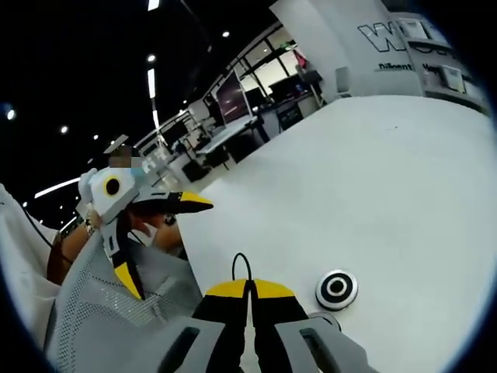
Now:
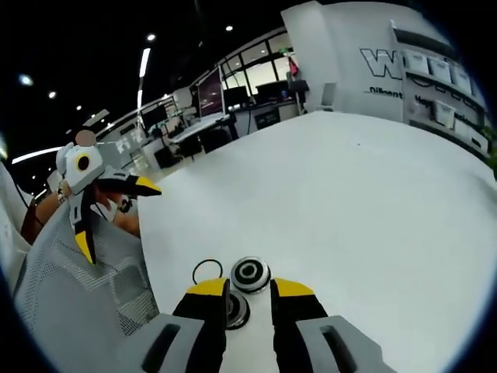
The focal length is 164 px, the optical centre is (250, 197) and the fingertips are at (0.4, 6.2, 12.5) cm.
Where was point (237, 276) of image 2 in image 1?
[323, 293]
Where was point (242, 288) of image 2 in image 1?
[330, 307]
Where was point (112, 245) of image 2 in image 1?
[159, 273]
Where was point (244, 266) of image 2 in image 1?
[331, 282]
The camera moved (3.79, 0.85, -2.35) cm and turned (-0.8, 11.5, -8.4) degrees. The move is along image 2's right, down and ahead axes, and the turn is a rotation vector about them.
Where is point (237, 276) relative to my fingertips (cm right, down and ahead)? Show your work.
Match in image 1: (323, 293)
Lens distortion: too large to triangulate
Depth ≈ 16.0 cm
Right of the camera ≈ -1.4 cm
Down from the camera ≈ 8.3 cm
Offset = (right, down, depth) - fingertips = (-1.4, 8.3, 16.0) - (0.4, 6.2, 12.5) = (-1.8, 2.1, 3.5) cm
If I closed now, would that point be between the fingertips? no
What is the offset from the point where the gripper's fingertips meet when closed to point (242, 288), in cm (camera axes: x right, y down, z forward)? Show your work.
Match in image 1: (330, 307)
Lens distortion: too large to triangulate
Depth ≈ 14.9 cm
Right of the camera ≈ -0.8 cm
Down from the camera ≈ 9.3 cm
Offset = (right, down, depth) - fingertips = (-0.8, 9.3, 14.9) - (0.4, 6.2, 12.5) = (-1.2, 3.1, 2.4) cm
If I closed now, would that point be between the fingertips? no
